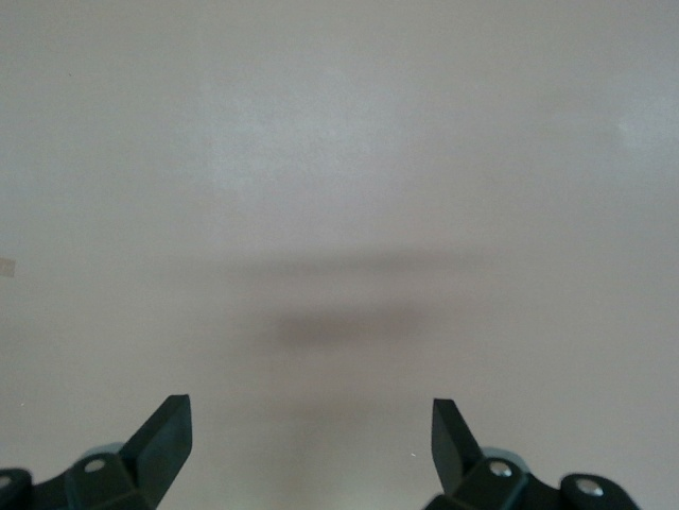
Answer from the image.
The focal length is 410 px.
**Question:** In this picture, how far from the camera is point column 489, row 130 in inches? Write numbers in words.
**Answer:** Twenty-one inches

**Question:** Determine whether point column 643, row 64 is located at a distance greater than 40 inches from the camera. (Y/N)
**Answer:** N

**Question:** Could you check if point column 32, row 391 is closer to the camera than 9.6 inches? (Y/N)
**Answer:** N

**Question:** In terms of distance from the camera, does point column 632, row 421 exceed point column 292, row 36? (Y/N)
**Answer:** Y

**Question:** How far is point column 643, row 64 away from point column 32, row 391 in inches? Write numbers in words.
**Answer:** Thirty-seven inches

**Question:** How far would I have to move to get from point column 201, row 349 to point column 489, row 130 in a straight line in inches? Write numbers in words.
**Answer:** Nineteen inches

